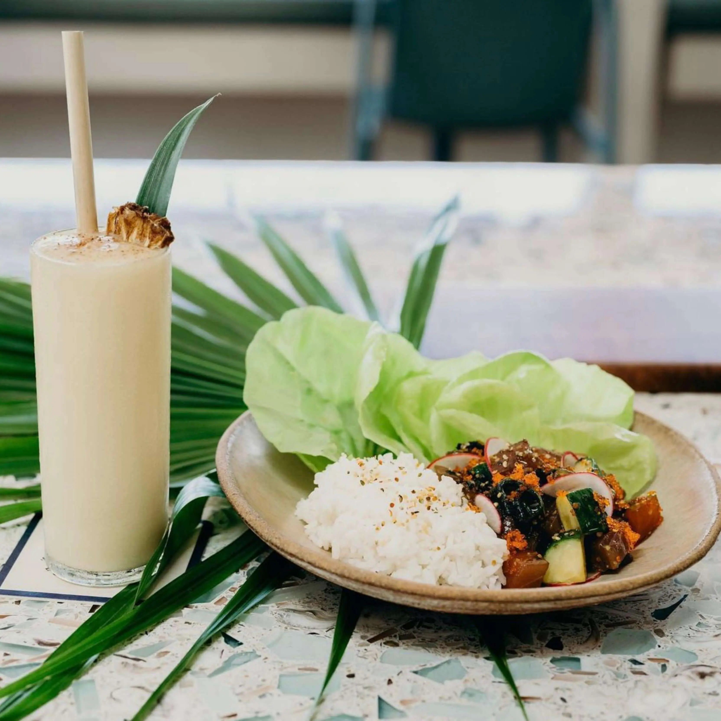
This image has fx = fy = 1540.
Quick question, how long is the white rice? About 8.9 centimeters
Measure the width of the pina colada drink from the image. About 5.9 centimeters
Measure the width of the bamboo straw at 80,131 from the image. About 0.8 centimeters
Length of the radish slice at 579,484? About 3.3 centimeters
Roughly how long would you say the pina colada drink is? About 15.8 centimeters
